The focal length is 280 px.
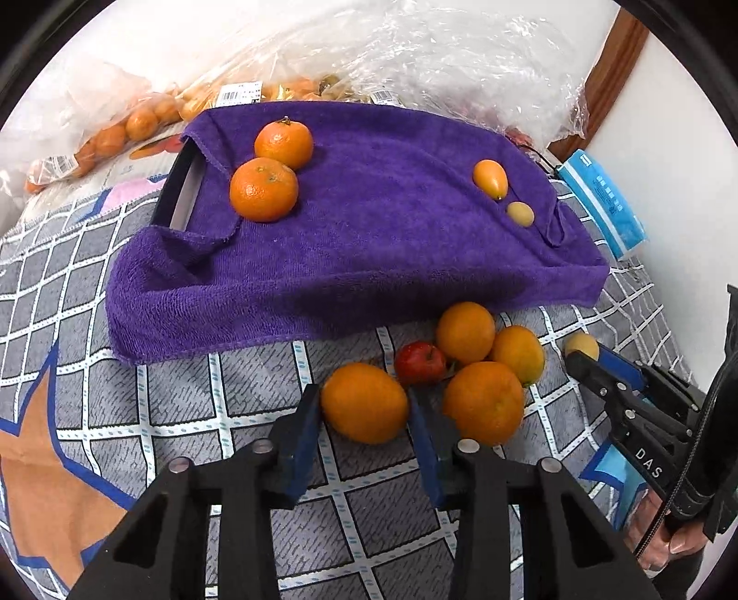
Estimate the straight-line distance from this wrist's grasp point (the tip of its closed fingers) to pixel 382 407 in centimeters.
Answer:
2.9

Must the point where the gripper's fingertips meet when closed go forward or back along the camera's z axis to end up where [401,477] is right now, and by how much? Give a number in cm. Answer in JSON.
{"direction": "back", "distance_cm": 1.9}

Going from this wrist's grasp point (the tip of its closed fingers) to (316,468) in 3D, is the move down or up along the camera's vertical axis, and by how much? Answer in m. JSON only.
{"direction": "down", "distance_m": 0.028}

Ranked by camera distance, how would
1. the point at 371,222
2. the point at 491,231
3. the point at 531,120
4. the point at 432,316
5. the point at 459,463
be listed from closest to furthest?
the point at 459,463 → the point at 432,316 → the point at 371,222 → the point at 491,231 → the point at 531,120

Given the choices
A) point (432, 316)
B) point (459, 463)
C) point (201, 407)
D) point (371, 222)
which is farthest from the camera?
point (371, 222)

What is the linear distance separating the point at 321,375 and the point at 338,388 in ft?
0.081

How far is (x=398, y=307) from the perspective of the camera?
13.2cm

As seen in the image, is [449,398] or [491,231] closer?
[449,398]

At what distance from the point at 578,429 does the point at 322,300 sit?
182 mm

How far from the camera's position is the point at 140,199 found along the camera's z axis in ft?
0.491

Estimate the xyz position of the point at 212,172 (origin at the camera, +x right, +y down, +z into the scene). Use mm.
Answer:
(-107, -104, 159)

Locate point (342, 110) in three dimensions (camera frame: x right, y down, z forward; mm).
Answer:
(-20, -190, 205)

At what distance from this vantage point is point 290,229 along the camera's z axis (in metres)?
0.156

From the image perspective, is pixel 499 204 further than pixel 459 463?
Yes

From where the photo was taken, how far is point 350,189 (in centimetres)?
18.6

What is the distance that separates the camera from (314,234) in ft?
0.520

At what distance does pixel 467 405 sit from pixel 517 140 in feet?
1.235

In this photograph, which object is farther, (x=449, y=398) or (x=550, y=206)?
(x=550, y=206)

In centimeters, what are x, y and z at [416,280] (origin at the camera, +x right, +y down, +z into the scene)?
(2.2, -1.7, 12.0)

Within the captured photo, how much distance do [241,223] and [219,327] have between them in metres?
0.078

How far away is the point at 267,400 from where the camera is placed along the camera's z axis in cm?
11.7

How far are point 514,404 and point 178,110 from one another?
0.401 meters

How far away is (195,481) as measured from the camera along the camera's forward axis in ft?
0.198

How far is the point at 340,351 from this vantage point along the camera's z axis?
135 mm

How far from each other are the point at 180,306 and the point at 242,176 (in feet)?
0.279

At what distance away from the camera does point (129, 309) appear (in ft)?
0.286

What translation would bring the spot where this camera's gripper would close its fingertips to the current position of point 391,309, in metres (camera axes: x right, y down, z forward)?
(0.013, -0.040, 0.002)
